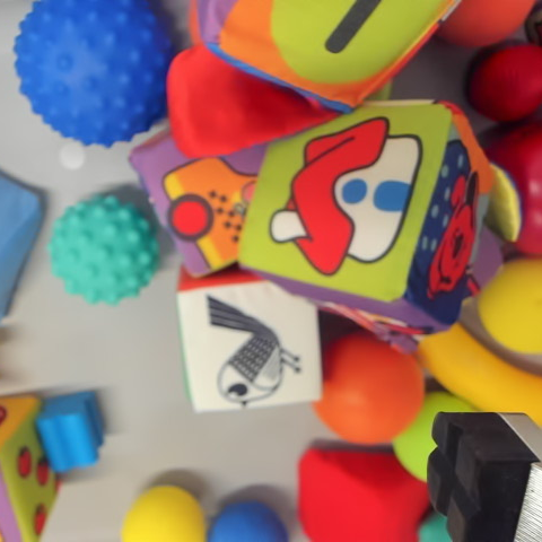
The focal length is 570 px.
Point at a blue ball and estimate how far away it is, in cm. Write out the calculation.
Location: (246, 523)
Edge pixels: (212, 521), (281, 521)
Size in the image = 281 - 212 = 69 px
True size ≈ 5.0 cm
Depth = focal length * true size / size in the image = 570 * 5.0 / 69 = 41.3 cm
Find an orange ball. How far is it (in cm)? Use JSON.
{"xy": [369, 387], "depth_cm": 34.4}
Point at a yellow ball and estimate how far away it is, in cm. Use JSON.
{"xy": [164, 516], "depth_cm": 39.6}
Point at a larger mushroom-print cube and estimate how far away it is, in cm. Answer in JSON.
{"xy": [361, 203], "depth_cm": 22.3}
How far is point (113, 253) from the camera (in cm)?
33.1
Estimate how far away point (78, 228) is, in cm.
33.3
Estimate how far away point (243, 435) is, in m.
0.430
